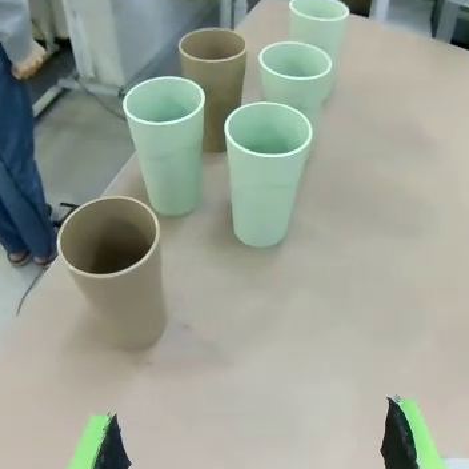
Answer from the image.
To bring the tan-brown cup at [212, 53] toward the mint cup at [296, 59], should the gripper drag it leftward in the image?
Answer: no
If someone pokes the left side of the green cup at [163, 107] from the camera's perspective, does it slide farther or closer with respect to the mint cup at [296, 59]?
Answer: closer
